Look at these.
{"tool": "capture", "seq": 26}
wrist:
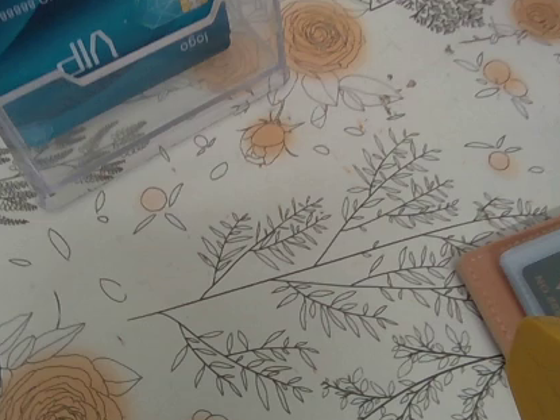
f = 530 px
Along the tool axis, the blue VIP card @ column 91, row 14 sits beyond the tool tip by one hundred five millimetres.
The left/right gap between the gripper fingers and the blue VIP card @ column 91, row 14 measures fifty-two millimetres left.
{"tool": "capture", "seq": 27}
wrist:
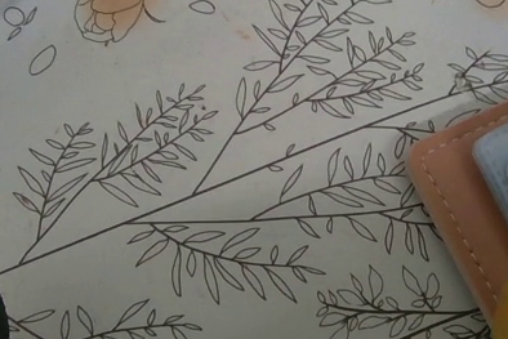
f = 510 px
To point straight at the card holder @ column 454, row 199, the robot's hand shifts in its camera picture up.
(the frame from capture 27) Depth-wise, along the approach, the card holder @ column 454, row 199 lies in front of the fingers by twenty millimetres.
